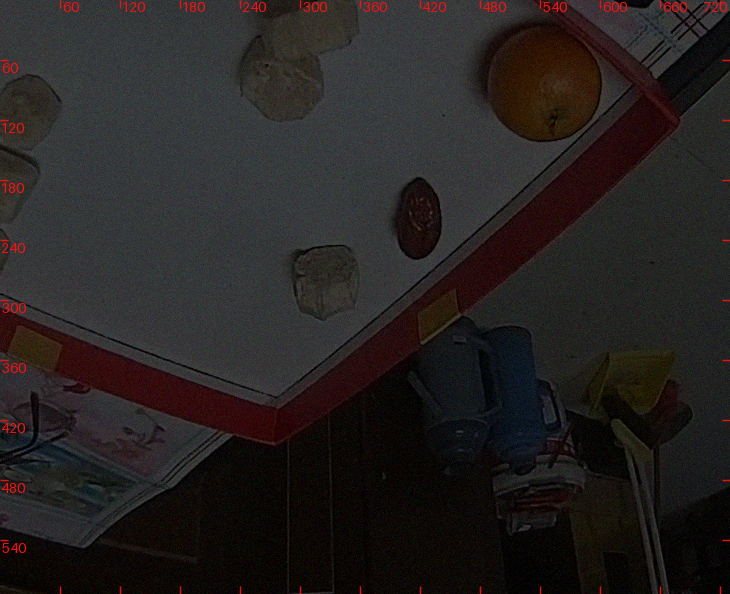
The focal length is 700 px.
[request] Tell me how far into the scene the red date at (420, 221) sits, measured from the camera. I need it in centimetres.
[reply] 25 centimetres
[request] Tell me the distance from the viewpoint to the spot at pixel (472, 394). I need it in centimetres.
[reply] 158 centimetres
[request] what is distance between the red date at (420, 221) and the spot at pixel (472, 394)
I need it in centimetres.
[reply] 137 centimetres
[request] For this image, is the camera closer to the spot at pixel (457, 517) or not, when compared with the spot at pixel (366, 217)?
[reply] No
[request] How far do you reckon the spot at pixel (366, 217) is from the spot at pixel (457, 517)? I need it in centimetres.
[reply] 148 centimetres
